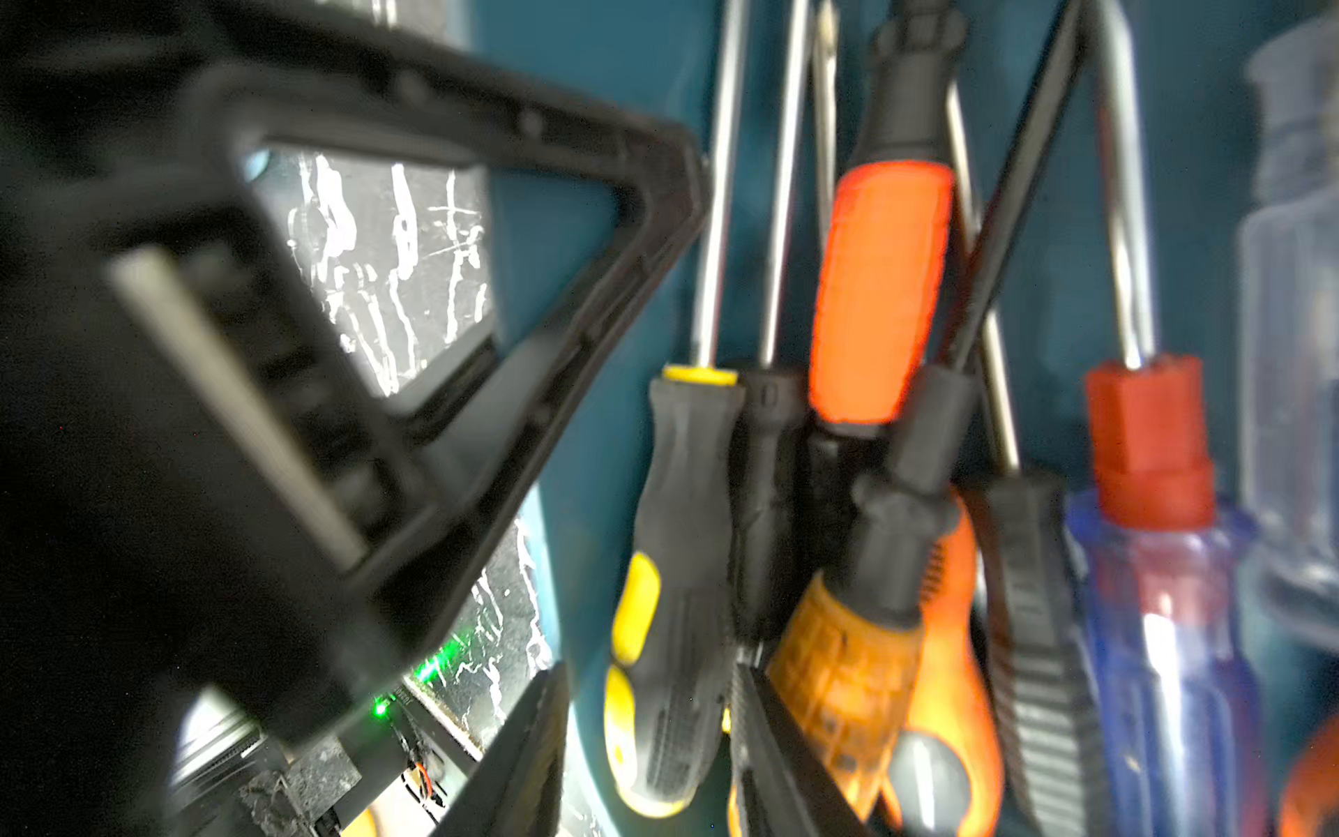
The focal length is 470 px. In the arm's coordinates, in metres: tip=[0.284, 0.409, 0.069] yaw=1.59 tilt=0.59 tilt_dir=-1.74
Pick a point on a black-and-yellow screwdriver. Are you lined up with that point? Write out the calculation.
Black-and-yellow screwdriver: pixel (674, 581)
Where the gripper would land: (654, 691)
Gap right in the picture ≈ 0.002 m
Gap up in the picture ≈ 0.026 m
Picture right, in the arm's axes = (cos(yaw), sin(yaw)) = (cos(1.59), sin(1.59)) = (-0.019, 1.000)
Picture up, in the arm's axes = (-sin(yaw), cos(yaw)) = (-1.000, -0.019)
Move = gap right * picture right + gap up * picture up = 0.002 * (-0.019, 1.000) + 0.026 * (-1.000, -0.019) = (-0.026, 0.002) m
Target = tip + move = (0.284, 0.409) + (-0.026, 0.002) = (0.258, 0.411) m
Distance to move = sqrt((-0.026)^2 + 0.002^2) = 0.026 m
Lined up (within 0.02 m)? 0.026 >= 0.02, so no
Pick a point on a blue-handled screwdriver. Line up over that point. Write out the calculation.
Blue-handled screwdriver: pixel (1158, 616)
Where the gripper would land: (654, 691)
Gap right in the picture ≈ 0.073 m
Gap up in the picture ≈ 0.030 m
Picture right, in the arm's axes = (cos(yaw), sin(yaw)) = (cos(1.59), sin(1.59)) = (-0.019, 1.000)
Picture up, in the arm's axes = (-sin(yaw), cos(yaw)) = (-1.000, -0.019)
Move = gap right * picture right + gap up * picture up = 0.073 * (-0.019, 1.000) + 0.030 * (-1.000, -0.019) = (-0.031, 0.072) m
Target = tip + move = (0.284, 0.409) + (-0.031, 0.072) = (0.253, 0.481) m
Distance to move = sqrt((-0.031)^2 + 0.072^2) = 0.078 m
Lined up before moving (within 0.02 m)? 0.078 >= 0.02, so no
